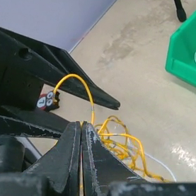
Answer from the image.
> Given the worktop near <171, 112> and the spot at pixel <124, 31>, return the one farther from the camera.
The spot at pixel <124, 31>
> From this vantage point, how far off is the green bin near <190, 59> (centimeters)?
Approx. 52.6 cm
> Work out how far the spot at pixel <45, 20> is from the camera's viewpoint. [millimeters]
Approx. 749 mm
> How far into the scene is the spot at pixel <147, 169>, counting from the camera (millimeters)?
Approx. 463 mm
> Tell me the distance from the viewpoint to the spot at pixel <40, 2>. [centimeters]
Approx. 72.2 cm
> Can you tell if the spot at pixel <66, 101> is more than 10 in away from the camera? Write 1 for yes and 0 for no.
1
